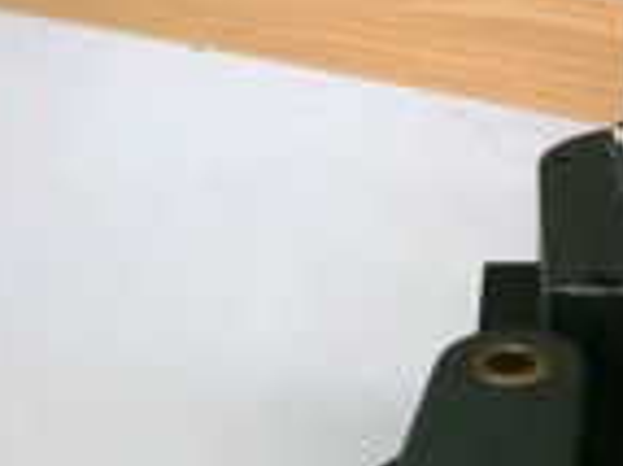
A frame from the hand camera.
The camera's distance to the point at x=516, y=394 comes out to 0.069 metres.
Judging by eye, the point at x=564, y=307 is 0.081 metres from the camera.
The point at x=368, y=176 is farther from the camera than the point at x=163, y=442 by 0.045 metres.
